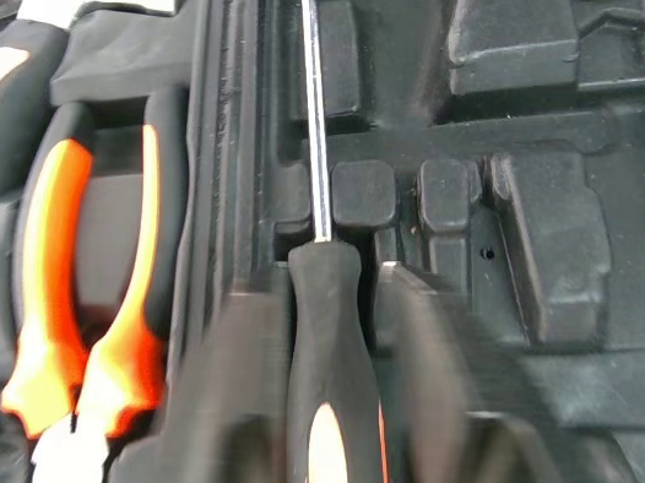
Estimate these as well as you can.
sensor-to-screwdriver at pixel (x=328, y=362) distance (mm) = 114
the spot at pixel (x=90, y=101)/the spot at pixel (x=318, y=159) closer to camera = spot at pixel (x=318, y=159)
distance between the screwdriver at pixel (x=328, y=362) and the spot at pixel (x=146, y=10) (mm) = 138
far object the spot at pixel (x=618, y=332) vs the spot at pixel (x=287, y=121) = spot at pixel (x=287, y=121)
farther target (the spot at pixel (x=146, y=10), the spot at pixel (x=540, y=289)) = spot at pixel (x=146, y=10)
